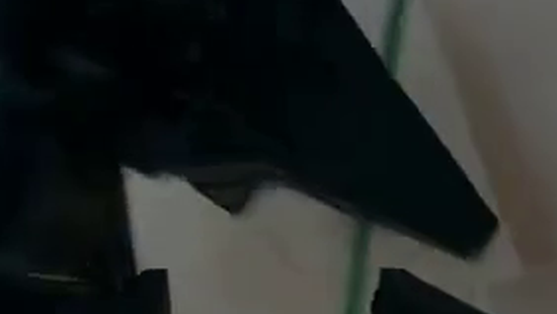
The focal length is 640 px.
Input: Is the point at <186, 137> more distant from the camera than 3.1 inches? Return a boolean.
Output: true
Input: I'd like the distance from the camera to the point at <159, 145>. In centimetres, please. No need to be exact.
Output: approx. 15 centimetres
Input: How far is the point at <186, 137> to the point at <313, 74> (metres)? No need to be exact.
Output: approx. 0.03 metres
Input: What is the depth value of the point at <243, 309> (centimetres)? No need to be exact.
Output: approx. 29 centimetres
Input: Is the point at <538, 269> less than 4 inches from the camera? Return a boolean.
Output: false
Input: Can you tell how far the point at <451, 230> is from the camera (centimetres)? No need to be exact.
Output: approx. 15 centimetres
